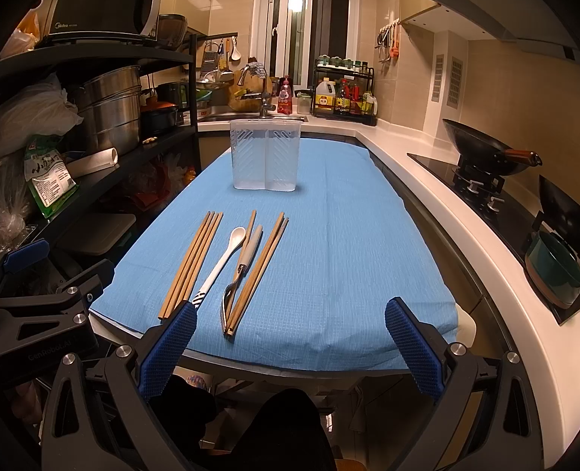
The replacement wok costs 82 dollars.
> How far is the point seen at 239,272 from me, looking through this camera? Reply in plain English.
The depth is 11.4 inches.
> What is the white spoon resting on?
The white spoon is resting on the blue cloth that covers the table.
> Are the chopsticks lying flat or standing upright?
The chopsticks are lying flat.
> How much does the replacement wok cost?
The replacement wok costs 82 dollars.
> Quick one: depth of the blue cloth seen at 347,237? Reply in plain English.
Maybe 14.9 inches.
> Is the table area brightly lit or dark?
Brightly lit
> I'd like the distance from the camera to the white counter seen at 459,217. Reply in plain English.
Around 14.0 inches.
